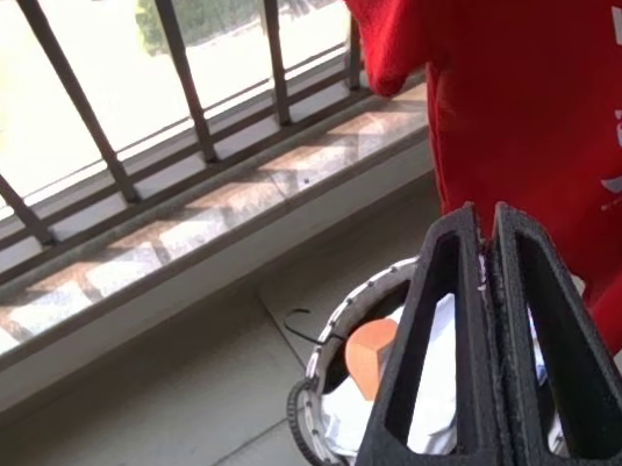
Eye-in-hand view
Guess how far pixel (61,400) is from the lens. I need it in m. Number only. 1.422
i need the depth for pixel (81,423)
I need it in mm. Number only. 1396
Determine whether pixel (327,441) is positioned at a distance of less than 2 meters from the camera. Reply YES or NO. YES
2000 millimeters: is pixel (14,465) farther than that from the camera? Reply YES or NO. NO
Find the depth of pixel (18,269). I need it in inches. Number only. 48.2
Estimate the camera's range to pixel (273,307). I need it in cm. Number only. 147.8
